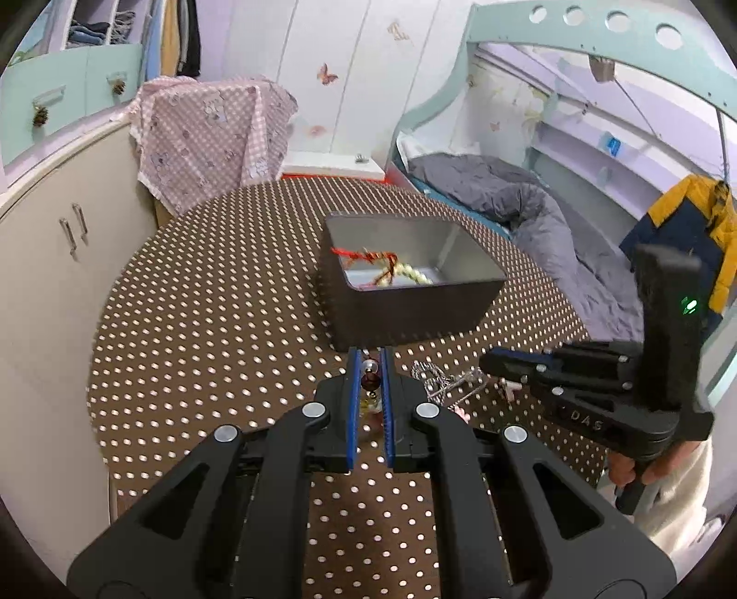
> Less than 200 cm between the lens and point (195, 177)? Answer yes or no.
yes
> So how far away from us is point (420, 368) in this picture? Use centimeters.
approximately 21.8 cm
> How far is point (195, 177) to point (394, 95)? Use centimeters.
approximately 124.3 cm
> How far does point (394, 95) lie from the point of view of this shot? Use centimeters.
approximately 143.8 cm
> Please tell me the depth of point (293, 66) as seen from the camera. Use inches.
approximately 46.6 in
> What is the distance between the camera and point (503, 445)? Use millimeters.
approximately 62 mm
